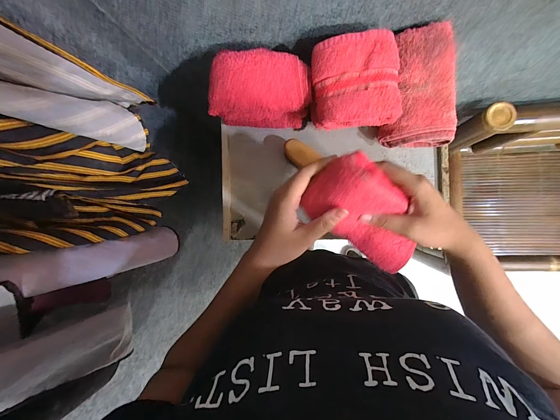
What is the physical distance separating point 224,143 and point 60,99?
0.985ft

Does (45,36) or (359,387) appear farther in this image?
(45,36)

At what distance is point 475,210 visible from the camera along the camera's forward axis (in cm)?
98.2

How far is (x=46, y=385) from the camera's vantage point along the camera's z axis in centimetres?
23.3

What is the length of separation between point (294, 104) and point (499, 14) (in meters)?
0.332

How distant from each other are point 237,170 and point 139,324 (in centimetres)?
33.8

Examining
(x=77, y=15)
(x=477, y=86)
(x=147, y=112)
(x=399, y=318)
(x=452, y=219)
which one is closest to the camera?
(x=399, y=318)

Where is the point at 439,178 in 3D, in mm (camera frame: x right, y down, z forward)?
(269, -53, 436)

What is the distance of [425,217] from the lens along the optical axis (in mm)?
273

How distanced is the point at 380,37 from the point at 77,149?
1.313ft

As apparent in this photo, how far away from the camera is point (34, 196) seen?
243mm

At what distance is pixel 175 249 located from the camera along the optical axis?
39.1 cm

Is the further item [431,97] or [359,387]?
[431,97]

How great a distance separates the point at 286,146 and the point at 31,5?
1.228 feet

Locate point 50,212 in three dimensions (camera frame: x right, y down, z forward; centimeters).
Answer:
(-22.1, 0.3, 24.9)

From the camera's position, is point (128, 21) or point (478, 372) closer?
point (478, 372)

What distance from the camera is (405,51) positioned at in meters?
0.398

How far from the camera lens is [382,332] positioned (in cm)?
21.0

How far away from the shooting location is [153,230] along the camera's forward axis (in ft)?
1.265

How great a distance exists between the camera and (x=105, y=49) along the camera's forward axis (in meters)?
0.427

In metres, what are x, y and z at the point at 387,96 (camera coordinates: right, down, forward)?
(0.153, -0.161, 0.368)

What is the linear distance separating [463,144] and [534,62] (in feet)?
0.954

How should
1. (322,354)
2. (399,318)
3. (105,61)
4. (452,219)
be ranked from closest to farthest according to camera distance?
(322,354) → (399,318) → (452,219) → (105,61)
